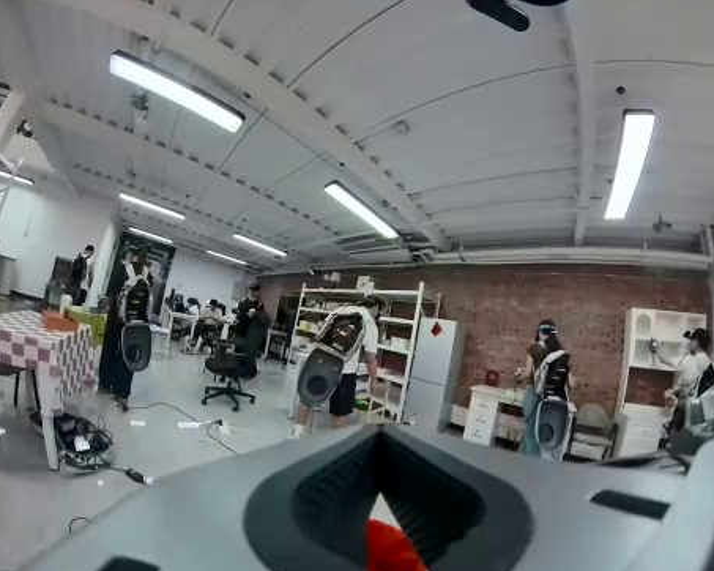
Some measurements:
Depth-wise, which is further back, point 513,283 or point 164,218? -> Point 164,218.
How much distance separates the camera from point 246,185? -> Roughly 3.20 metres.
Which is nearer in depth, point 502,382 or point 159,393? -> Point 159,393.
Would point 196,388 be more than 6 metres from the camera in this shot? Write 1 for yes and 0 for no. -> 0
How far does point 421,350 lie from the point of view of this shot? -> Roughly 2.94 metres.
